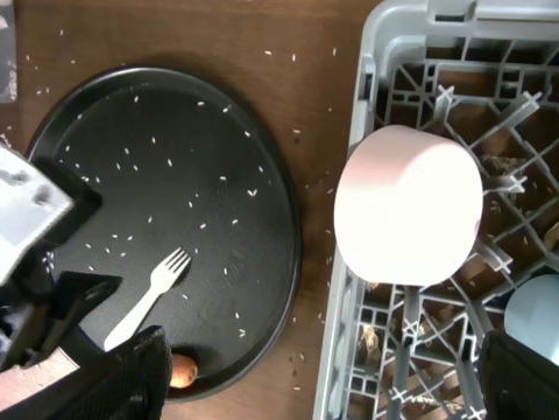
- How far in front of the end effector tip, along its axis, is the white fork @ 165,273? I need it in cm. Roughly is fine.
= 27
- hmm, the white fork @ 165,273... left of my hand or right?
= left
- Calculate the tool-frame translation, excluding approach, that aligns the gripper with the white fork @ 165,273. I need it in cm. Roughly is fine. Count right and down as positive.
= [-17, 16]
